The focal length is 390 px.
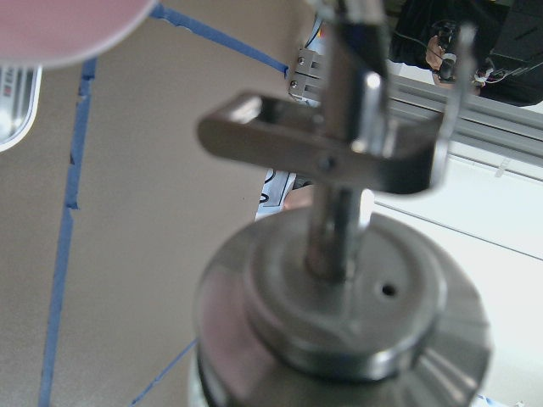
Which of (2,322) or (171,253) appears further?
(171,253)

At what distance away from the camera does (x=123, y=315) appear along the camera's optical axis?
355 millimetres

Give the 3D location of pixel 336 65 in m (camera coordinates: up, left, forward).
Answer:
(0.034, -0.016, 0.097)

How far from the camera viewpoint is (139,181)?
30.8 cm

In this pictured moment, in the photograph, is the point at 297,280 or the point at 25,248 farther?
the point at 25,248

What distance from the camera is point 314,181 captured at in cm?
11.3

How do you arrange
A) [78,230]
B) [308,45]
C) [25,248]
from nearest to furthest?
[25,248], [78,230], [308,45]

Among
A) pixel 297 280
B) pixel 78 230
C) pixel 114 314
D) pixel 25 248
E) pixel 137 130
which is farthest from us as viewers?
pixel 114 314

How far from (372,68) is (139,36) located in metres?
0.206

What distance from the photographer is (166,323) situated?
45.4 centimetres

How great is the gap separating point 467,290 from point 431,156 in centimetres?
5.6

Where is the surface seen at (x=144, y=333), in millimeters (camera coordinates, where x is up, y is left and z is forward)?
(-137, 133, 407)

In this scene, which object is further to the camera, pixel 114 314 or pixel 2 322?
pixel 114 314

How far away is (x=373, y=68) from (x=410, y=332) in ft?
0.241

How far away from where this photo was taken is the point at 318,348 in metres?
0.110

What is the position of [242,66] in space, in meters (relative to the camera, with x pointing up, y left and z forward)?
(0.142, 0.032, 0.410)

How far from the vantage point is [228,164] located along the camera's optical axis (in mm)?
469

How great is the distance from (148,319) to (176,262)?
6.4 cm

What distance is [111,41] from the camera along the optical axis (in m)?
0.068

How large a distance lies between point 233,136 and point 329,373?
0.239 ft

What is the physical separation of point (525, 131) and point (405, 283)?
44.2 cm

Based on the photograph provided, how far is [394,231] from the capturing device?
0.141m

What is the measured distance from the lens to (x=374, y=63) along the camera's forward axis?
0.310 feet
